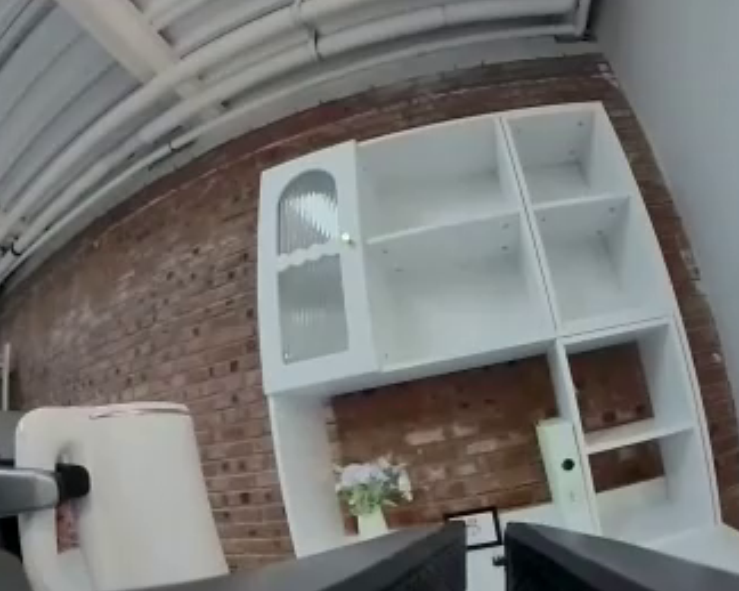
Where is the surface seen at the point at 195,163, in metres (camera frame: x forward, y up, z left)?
(1.881, 0.712, 0.952)

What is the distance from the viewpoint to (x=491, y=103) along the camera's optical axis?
4.309 feet

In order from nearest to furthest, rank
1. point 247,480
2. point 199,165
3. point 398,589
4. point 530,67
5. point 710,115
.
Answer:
point 398,589 < point 710,115 < point 247,480 < point 530,67 < point 199,165

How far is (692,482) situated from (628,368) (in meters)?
0.41

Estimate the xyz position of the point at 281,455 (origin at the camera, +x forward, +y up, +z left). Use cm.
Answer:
(81.5, -37.8, 23.2)

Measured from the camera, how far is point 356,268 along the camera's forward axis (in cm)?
86.6

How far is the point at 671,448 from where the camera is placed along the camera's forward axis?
57.8 centimetres

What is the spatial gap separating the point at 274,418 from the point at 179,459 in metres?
0.56

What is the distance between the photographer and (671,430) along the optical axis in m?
0.51

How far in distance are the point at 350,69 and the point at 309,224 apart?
2.976 feet

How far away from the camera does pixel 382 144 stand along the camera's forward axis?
1.02 m

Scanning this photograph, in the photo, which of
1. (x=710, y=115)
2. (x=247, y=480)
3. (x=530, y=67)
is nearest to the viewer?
(x=710, y=115)

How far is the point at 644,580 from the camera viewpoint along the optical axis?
4.0 cm

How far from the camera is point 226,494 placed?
1.22m

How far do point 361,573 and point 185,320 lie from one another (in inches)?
65.88

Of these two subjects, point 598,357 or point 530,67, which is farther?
point 530,67

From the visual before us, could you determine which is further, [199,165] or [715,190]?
[199,165]

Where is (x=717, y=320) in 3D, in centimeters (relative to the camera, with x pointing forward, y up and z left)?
(73.3, -2.9, -108.0)

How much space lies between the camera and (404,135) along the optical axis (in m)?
0.99

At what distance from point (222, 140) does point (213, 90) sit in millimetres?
353

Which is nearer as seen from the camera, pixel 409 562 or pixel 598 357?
pixel 409 562

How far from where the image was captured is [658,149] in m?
0.96

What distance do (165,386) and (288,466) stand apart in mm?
959
